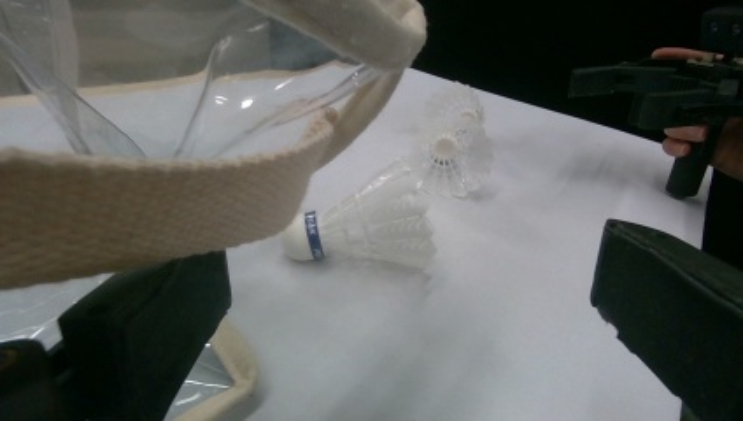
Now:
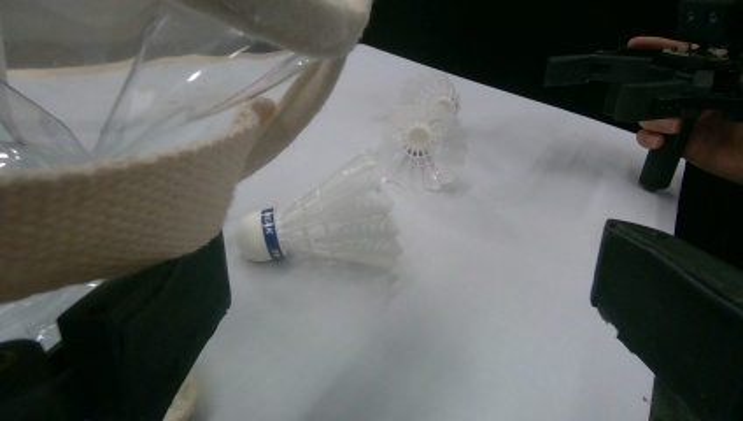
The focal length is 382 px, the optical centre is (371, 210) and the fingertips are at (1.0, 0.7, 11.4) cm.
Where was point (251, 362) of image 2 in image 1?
[299, 350]
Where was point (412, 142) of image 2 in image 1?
[439, 153]
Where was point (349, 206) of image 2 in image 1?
[387, 208]
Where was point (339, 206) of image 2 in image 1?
[377, 208]
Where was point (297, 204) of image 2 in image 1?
[337, 207]
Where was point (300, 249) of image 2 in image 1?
[339, 250]
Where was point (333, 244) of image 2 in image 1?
[371, 245]
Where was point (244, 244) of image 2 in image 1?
[288, 244]
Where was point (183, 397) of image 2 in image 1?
[243, 376]
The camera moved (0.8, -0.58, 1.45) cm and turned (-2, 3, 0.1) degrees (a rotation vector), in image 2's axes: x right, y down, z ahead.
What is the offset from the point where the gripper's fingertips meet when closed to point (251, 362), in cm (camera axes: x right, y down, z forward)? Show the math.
Same point in image 1: (299, 350)
Lens distortion: small
Corrected for the turn = (299, 350) rotated by (2, -3, -0.1) degrees = (279, 337)
Shift in x = 279 - 251 = 28 px
Pixels from centre = 279 - 371 = -92 px
Depth = (focal length · move right - pixels from centre · move ahead) / shift = (382 · 0.8 - (-92) · 1.45) / 28 = (305.6 - (-133.4)) / 28 = 439 / 28 = 15.7 cm
Right of the camera = (x - centre x) · depth / focal length = (251 - 371) · 15.7 / 382 = -4.9 cm
Down from the camera = (y - centre y) · depth / focal length = (362 - 210) · 15.7 / 382 = 6.2 cm
From the fingertips = (right, down, depth) - fingertips = (-4.9, 6.2, 15.7) - (1.0, 0.7, 11.4) = (-5.9, 5.5, 4.3) cm
Would closing now pinch that exact spot? no
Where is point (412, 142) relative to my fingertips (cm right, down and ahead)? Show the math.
Same point in image 1: (439, 153)
Lens distortion: small
Corrected for the turn = (439, 153) rotated by (2, -3, -0.1) degrees = (419, 140)
Shift in x = 419 - 412 = 7 px, too small to triangulate
Depth by eye ≈ 32.2 cm
Right of the camera = (x - centre x) · depth / focal length = (412 - 371) · 32.2 / 382 = 3.5 cm
Down from the camera = (y - centre y) · depth / focal length = (142 - 210) · 32.2 / 382 = -5.7 cm
From the fingertips = (right, down, depth) - fingertips = (3.5, -5.7, 32.2) - (1.0, 0.7, 11.4) = (2.5, -6.4, 20.8) cm
Would closing now pinch that exact spot? no
